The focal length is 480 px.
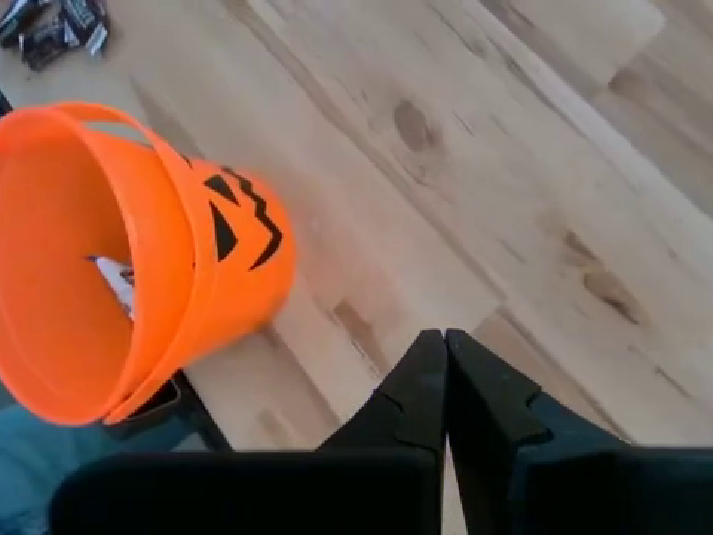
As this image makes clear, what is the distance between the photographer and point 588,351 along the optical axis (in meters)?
0.218

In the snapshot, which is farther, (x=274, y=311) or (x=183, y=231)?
(x=274, y=311)

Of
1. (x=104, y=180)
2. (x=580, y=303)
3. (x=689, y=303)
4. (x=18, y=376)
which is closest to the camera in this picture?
(x=689, y=303)

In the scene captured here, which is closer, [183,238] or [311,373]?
[183,238]

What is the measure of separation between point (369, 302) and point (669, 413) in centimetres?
16.0

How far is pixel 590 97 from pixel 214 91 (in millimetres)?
235

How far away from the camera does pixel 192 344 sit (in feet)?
0.766

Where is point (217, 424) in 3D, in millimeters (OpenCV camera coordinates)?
(-100, 114, 358)

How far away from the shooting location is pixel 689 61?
7.32 inches

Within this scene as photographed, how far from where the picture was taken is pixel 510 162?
0.229 meters

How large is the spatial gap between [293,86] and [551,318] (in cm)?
20.0

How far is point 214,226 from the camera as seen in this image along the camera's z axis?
23.9cm

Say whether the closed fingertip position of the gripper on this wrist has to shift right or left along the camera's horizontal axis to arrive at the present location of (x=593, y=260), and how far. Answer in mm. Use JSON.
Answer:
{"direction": "right", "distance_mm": 89}

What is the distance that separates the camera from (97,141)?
20.9cm

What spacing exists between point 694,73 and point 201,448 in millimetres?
377

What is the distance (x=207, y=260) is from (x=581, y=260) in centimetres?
17.4

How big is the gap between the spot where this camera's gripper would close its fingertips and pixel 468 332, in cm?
14.7

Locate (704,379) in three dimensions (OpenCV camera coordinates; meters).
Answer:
(0.151, 0.049, 0.193)

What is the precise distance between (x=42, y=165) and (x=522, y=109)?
24.9 centimetres

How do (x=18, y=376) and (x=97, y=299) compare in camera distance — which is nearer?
(x=18, y=376)

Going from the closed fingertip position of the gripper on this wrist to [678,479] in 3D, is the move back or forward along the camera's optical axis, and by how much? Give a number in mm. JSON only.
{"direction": "back", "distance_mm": 75}

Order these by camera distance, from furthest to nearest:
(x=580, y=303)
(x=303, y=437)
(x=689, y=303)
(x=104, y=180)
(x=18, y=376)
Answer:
(x=303, y=437), (x=104, y=180), (x=18, y=376), (x=580, y=303), (x=689, y=303)

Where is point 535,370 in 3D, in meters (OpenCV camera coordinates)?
(0.089, 0.052, 0.232)

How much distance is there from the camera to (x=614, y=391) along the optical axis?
0.700ft

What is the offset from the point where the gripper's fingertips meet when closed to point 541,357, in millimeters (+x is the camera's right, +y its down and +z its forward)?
(71, 26, 122)

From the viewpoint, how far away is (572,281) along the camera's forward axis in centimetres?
21.9

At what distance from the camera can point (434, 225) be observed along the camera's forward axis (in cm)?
25.3
